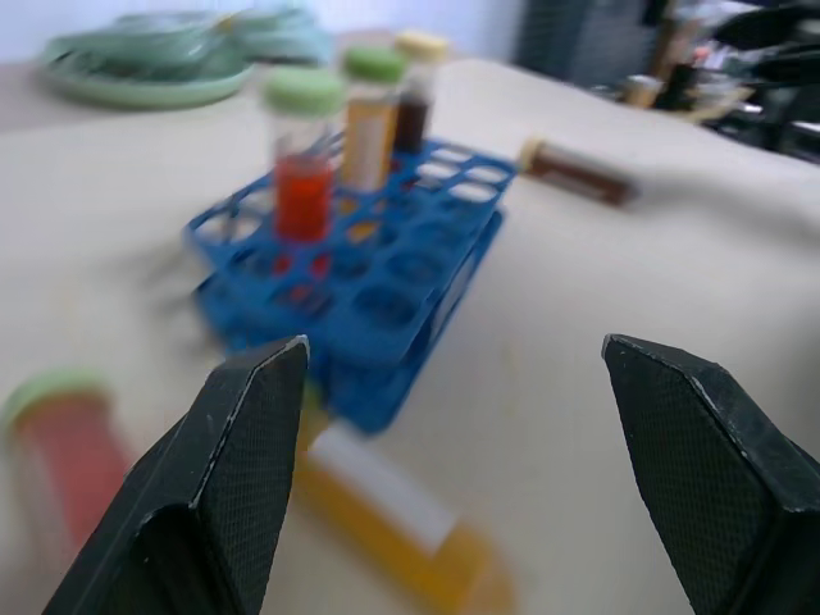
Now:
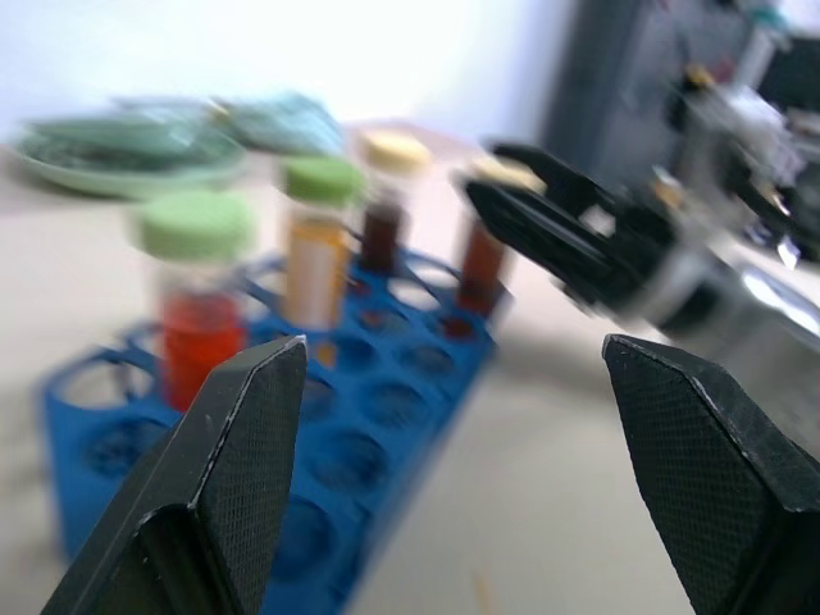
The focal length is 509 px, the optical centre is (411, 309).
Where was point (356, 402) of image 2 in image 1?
[414, 238]
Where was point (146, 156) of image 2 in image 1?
[164, 66]
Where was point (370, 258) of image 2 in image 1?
[403, 139]
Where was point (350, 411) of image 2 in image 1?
[412, 243]
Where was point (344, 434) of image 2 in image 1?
[410, 258]
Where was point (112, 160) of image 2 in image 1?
[132, 71]
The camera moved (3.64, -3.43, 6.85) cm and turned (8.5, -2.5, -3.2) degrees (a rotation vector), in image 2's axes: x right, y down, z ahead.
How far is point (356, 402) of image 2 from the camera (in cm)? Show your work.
Match in image 1: (414, 238)
Lens distortion: small
With the camera's turn undone = (414, 238) rotated by (-8.5, 2.5, 3.2) degrees = (438, 315)
Disparity in y = 315 - 402 = -87 px
Pixels from centre = 315 - 309 = 6 px
Depth = (focal length × move down - pixels from centre × move ahead) / disparity = (509 × (-3.43) - 6 × 6.85) / (-87) = (-1745.87 - 41.1) / (-87) = -1786.97 / (-87) = 20.5 cm
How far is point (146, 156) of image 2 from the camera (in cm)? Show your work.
Match in image 1: (164, 66)
Lens distortion: small
With the camera's turn undone = (164, 66) rotated by (-8.5, 2.5, 3.2) degrees = (215, 145)
Disparity in x = 215 - 146 = 69 px
Pixels from centre = 215 - 411 = -196 px
Depth = (focal length × move right - pixels from centre × move ahead) / disparity = (509 × 3.64 - (-196) × 6.85) / 69 = (1852.76 - (-1342.6)) / 69 = 3195.36 / 69 = 46.3 cm
